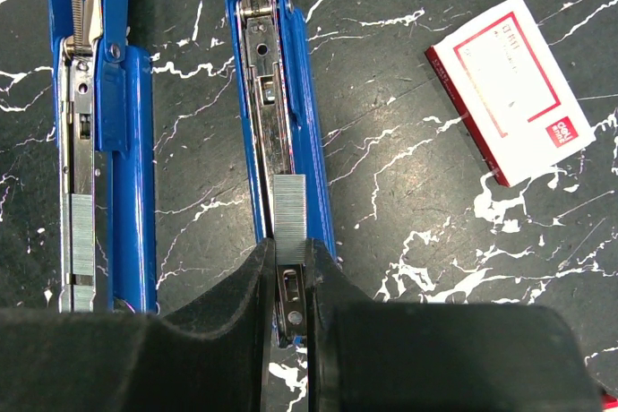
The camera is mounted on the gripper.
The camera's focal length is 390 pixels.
What's the physical length of the small white box (inches)? Round it. Leave out the unit.
3
